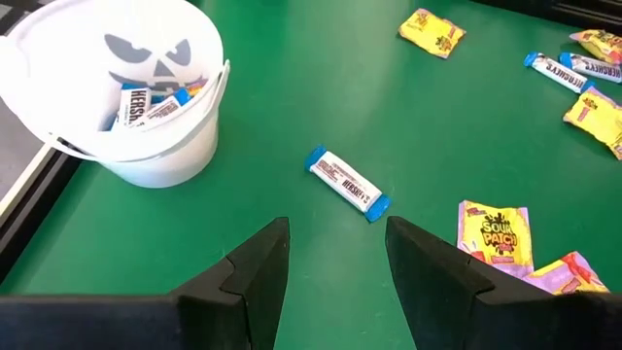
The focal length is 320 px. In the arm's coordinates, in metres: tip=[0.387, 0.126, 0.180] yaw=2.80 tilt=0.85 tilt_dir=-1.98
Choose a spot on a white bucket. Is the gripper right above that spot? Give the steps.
White bucket: pixel (89, 44)
Going straight down, the gripper lands at: (309, 301)
Error right in the image ≈ -0.195 m
Error up in the image ≈ 0.194 m
Image right, in the arm's axes = (cos(yaw), sin(yaw)) = (cos(2.80), sin(2.80)) = (-0.942, 0.335)
Image up, in the arm's axes = (-sin(yaw), cos(yaw)) = (-0.335, -0.942)
Move = error right × image right + error up × image up = -0.195 × (-0.942, 0.335) + 0.194 × (-0.335, -0.942) = (0.119, -0.248) m
Target = tip + move = (0.387, 0.126) + (0.119, -0.248) = (0.506, -0.122) m
Distance to move = √(0.119² + (-0.248)²) = 0.275 m
Lined up (within 0.02 m)? 0.275 ≥ 0.02, so no
